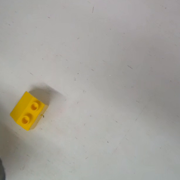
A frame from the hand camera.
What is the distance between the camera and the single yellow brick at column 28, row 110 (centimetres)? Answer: 23.5
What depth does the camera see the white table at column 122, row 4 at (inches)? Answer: 11.4
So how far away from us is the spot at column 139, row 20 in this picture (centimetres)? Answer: 28.8
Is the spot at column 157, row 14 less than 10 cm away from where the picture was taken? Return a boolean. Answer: false
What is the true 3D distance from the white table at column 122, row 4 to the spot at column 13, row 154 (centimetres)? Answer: 24.1
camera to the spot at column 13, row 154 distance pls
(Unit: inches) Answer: 10.1
